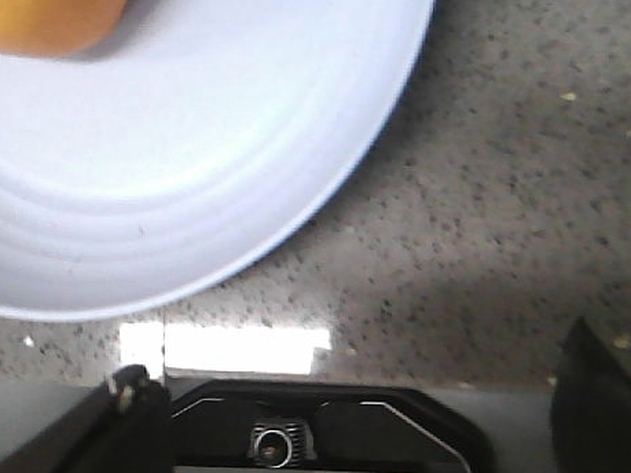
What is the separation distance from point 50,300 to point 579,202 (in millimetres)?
160

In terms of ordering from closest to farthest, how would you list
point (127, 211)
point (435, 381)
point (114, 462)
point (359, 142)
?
point (114, 462), point (359, 142), point (435, 381), point (127, 211)

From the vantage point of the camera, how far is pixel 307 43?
0.713ft

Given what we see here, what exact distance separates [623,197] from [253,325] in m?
0.119

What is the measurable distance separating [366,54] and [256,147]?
4.6 centimetres

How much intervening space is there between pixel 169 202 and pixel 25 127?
2.43 inches

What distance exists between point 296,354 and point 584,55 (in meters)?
0.127

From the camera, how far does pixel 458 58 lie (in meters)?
0.209

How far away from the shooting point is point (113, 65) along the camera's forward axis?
23.5 centimetres

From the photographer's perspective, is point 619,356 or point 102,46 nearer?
point 619,356

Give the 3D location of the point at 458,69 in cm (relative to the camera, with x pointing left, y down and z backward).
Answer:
(-4.5, -5.2, -20.8)

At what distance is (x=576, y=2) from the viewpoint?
0.201 m

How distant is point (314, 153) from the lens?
7.95 inches

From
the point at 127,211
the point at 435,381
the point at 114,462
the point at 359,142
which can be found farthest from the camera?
the point at 127,211

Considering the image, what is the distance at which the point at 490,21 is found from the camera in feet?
0.680

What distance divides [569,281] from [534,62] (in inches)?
2.63

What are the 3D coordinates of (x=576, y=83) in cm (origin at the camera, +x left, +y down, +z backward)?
(-7.8, -4.6, -20.0)

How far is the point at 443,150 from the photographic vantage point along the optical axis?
20.8 cm

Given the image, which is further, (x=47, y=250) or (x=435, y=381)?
(x=47, y=250)

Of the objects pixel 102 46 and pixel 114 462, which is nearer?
pixel 114 462

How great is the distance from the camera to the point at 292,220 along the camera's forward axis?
0.606 ft

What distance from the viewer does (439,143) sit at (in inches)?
8.21

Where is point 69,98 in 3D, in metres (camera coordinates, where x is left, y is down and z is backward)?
(0.085, -0.048, -0.238)
